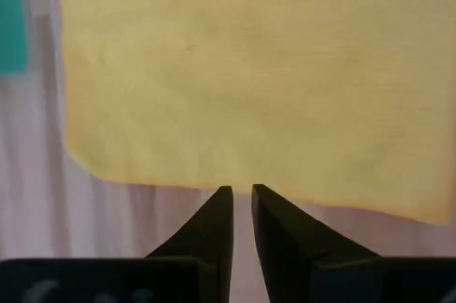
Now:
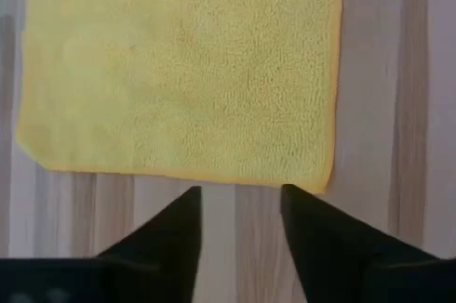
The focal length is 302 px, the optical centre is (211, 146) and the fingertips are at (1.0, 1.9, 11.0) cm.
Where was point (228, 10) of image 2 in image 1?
out of view
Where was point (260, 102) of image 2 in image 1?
[356, 110]
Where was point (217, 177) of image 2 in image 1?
[302, 195]
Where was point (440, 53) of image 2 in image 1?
out of view
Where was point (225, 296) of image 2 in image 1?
out of view
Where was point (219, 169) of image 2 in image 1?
[304, 186]
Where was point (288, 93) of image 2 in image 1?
[394, 99]
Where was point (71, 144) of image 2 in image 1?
[125, 155]
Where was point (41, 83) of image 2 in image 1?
[86, 89]
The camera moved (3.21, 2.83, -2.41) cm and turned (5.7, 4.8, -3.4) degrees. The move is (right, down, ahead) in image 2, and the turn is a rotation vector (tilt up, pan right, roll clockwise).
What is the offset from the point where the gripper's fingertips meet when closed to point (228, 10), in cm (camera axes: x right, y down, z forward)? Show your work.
In image 1: out of view, so can't triangulate
Estimated depth ≈ 19.7 cm
Right of the camera = (x - centre x) · depth / focal length = (228 - 211) · 19.7 / 302 = 1.1 cm
Down from the camera = (y - centre y) · depth / focal length = (10 - 146) · 19.7 / 302 = -8.9 cm
From the fingertips = (right, down, depth) - fingertips = (1.1, -8.9, 19.7) - (1.0, 1.9, 11.0) = (0.1, -10.8, 8.7) cm
Between the fingers? no
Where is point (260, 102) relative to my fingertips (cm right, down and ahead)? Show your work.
In image 1: (356, 110)
Lens distortion: small
Corrected for the turn = (356, 110) rotated by (-5.7, -4.8, 3.4) degrees = (326, 149)
Shift in x = 326 - 260 = 66 px
Pixels from centre = 326 - 211 = 115 px
Depth = (focal length · move right - pixels from centre · move ahead) / shift = (302 · 3.21 - 115 · (-2.41)) / 66 = (969.42 - (-277.15)) / 66 = 1246.57 / 66 = 18.9 cm
Right of the camera = (x - centre x) · depth / focal length = (260 - 211) · 18.9 / 302 = 3.1 cm
Down from the camera = (y - centre y) · depth / focal length = (102 - 146) · 18.9 / 302 = -2.8 cm
From the fingertips = (right, down, depth) - fingertips = (3.1, -2.8, 18.9) - (1.0, 1.9, 11.0) = (2.1, -4.7, 7.9) cm
Between the fingers? no
